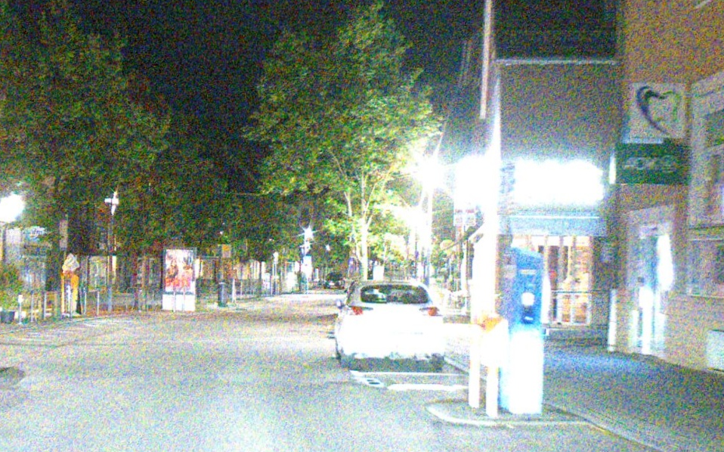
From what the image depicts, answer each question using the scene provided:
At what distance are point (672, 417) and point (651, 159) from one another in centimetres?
929

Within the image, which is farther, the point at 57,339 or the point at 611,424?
the point at 57,339

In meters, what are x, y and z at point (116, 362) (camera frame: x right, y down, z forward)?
(-4.36, 2.31, 21.33)

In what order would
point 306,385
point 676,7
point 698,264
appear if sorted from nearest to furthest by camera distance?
point 306,385 → point 698,264 → point 676,7

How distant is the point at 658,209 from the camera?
23650mm

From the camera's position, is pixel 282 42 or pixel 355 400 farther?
pixel 282 42

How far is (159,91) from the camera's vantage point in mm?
52181

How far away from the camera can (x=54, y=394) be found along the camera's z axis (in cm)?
1553

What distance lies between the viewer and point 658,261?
23864 millimetres

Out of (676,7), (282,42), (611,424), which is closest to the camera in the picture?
(611,424)

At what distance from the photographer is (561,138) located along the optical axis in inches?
1266

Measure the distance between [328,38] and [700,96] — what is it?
19.4 meters

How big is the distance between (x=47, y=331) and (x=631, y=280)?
49.1 feet

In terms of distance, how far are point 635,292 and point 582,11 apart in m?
10.1

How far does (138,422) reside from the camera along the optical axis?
12.6 m

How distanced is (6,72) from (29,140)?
2.94 meters

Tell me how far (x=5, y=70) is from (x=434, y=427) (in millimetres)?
27295

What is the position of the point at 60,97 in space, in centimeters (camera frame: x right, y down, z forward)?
(-962, -392, 3847)

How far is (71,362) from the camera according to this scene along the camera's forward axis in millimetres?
21360

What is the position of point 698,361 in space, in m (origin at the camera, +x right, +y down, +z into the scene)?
(5.67, 2.20, 21.25)

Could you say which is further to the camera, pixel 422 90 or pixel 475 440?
pixel 422 90

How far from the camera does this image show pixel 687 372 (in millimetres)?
19226

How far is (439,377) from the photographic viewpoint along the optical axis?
1870cm
